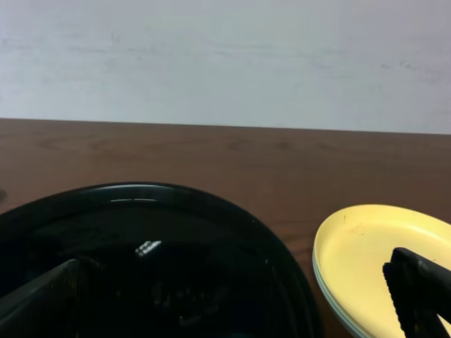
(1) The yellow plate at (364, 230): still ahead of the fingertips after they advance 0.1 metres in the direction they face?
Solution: yes
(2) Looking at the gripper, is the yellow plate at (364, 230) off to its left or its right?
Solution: right
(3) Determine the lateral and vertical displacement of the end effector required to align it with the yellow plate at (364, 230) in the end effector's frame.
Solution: right by 0.153 metres; down by 0.137 metres
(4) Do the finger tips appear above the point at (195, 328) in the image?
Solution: yes
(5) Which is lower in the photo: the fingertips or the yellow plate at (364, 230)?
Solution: the fingertips
